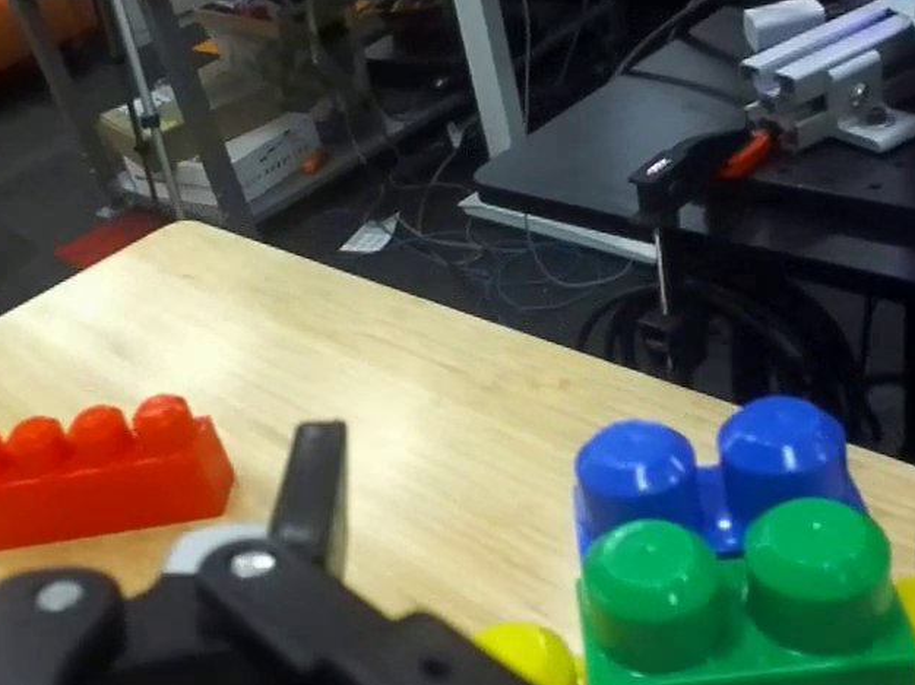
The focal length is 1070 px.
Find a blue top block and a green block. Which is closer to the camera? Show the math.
Blue top block: at (643, 481), depth ≈ 22.8 cm
Green block: at (773, 627), depth ≈ 19.8 cm
Compare the depths: 19.8 < 22.8
Answer: green block
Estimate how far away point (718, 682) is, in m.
0.194
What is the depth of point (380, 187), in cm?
291.1
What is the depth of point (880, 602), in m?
0.195
